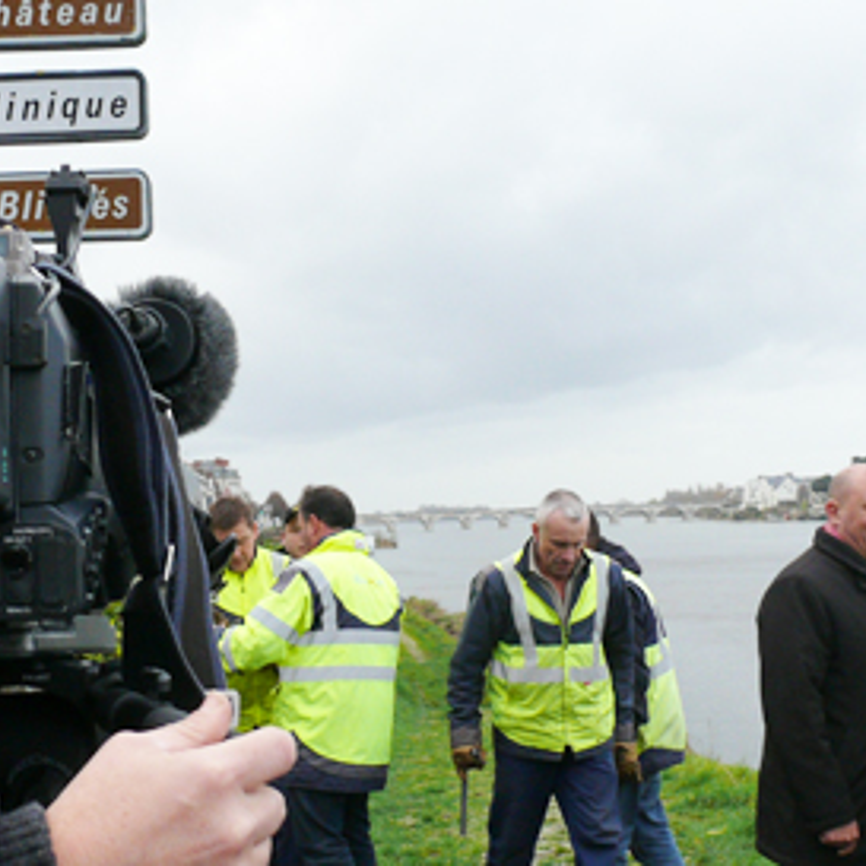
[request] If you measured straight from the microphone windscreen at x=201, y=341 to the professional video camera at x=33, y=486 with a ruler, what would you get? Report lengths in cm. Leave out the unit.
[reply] 30
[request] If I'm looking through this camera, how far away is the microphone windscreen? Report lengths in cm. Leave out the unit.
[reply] 122
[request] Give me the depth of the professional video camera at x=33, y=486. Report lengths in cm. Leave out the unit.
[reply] 95
